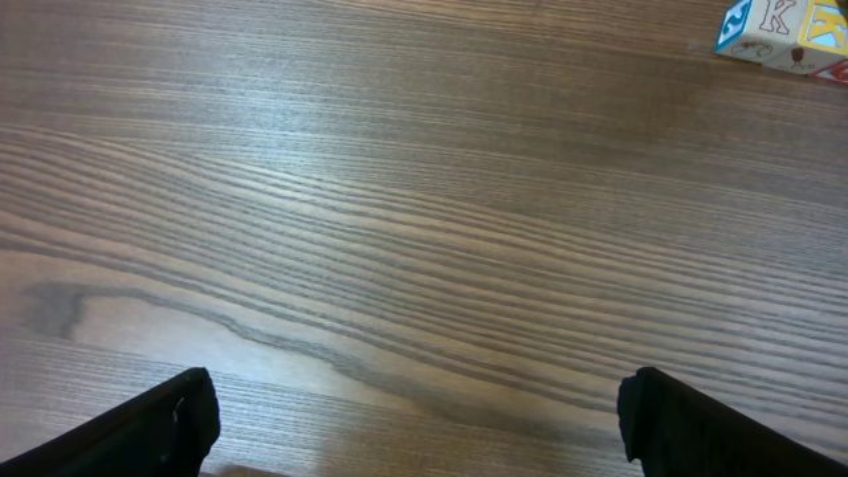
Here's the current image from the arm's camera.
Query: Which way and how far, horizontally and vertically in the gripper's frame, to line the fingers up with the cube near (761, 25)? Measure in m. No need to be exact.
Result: You'd move 0.20 m right and 0.07 m up.
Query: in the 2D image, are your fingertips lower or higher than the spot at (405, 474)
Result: In the 2D image, the fingertips appear higher than the spot at (405, 474).
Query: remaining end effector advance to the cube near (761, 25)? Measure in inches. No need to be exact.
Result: Looks like 8 in.
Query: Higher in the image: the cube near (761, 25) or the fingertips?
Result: The cube near (761, 25) is higher in the image.
